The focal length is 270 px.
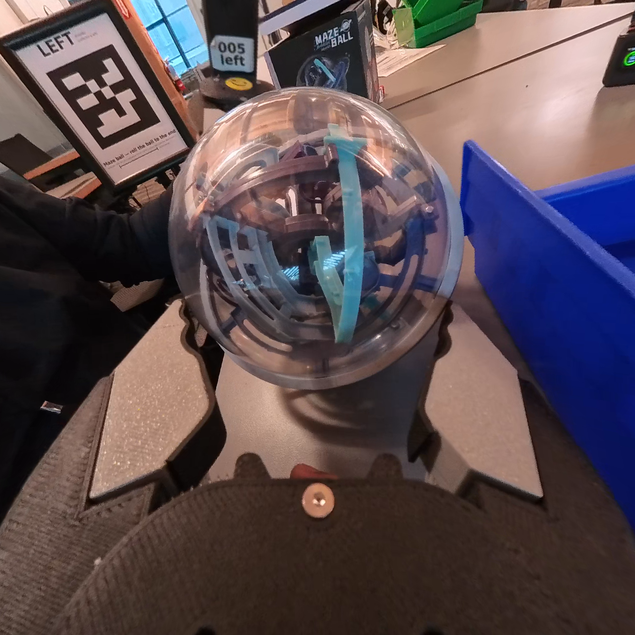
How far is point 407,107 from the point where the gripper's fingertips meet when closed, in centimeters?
60.1

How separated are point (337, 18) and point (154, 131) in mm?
484

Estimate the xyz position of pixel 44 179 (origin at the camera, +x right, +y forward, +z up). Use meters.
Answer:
(-1.893, 1.847, 0.957)

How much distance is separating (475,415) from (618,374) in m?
0.057

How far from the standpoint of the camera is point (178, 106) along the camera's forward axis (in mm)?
4141

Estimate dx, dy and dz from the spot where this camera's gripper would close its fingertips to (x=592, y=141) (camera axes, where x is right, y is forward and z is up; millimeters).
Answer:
(291, 129, 172)

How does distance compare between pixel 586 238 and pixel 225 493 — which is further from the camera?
pixel 586 238

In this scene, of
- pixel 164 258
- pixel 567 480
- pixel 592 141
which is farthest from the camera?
pixel 164 258

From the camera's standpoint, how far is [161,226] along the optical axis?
0.386m

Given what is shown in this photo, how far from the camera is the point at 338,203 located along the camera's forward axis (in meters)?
0.101

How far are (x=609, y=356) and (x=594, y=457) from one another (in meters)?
0.059

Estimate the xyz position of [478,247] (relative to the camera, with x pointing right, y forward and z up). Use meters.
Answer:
(0.114, 0.189, 0.050)

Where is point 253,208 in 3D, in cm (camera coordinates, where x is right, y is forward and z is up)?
(-2.5, 10.2, 4.2)

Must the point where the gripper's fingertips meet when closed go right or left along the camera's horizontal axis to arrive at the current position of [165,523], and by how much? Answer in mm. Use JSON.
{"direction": "left", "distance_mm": 26}

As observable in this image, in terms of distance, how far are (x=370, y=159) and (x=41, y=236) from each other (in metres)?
0.418

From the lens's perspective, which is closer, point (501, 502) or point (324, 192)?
point (501, 502)

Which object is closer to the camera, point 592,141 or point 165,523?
point 165,523

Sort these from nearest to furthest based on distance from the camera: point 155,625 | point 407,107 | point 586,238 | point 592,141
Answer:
point 155,625 < point 586,238 < point 592,141 < point 407,107

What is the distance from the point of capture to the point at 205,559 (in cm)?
4.3

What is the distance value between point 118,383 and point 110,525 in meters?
0.041

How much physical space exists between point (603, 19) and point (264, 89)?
2.422 ft

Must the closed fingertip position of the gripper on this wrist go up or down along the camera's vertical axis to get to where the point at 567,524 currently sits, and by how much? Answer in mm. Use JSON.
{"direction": "down", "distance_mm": 53}

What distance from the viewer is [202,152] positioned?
0.368 ft

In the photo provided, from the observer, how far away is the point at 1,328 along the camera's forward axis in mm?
239

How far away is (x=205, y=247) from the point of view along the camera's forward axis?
0.107m

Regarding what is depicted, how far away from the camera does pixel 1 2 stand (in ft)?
10.963

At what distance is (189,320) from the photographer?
10.6 cm
